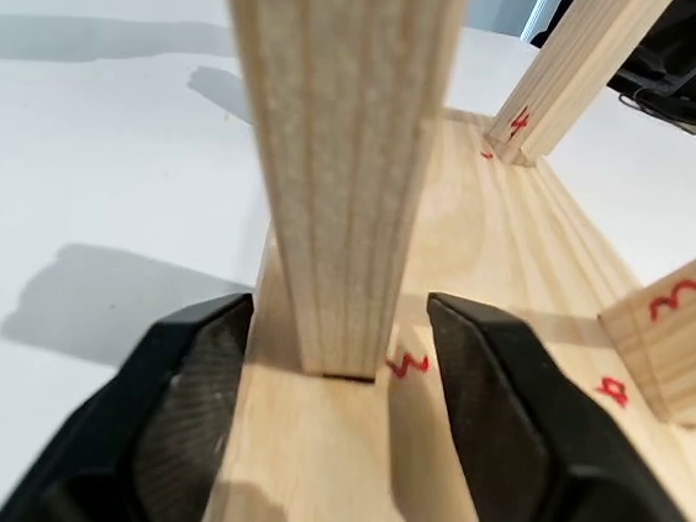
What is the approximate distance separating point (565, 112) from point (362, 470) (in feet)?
0.758

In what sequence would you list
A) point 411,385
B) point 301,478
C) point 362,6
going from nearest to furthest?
point 362,6
point 301,478
point 411,385

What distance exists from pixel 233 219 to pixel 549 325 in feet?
0.423

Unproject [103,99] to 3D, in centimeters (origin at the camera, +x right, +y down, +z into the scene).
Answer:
(-13.6, -8.9, 20.9)

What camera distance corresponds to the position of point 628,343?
0.416 ft

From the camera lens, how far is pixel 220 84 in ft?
0.843

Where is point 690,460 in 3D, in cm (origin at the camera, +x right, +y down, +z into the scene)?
(9.9, 5.8, 10.6)

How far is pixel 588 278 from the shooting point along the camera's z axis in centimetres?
15.6

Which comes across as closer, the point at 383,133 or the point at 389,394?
the point at 383,133

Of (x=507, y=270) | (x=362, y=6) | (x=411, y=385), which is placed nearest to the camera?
(x=362, y=6)

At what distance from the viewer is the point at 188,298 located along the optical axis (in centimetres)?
12.4

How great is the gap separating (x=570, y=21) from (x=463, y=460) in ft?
0.793

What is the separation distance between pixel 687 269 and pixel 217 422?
14.0cm

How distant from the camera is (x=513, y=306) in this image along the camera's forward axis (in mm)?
134

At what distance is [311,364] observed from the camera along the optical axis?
3.68 inches

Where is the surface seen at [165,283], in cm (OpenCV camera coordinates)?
(-6.2, 0.8, 12.7)

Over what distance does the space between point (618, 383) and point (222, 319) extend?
124 mm

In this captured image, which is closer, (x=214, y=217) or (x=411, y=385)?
(x=411, y=385)

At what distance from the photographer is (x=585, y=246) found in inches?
6.93

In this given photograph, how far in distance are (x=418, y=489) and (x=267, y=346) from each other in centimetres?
5.2

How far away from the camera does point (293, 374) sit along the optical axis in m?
0.097

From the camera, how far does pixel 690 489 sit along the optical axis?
0.326 feet

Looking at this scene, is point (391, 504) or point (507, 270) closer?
point (391, 504)
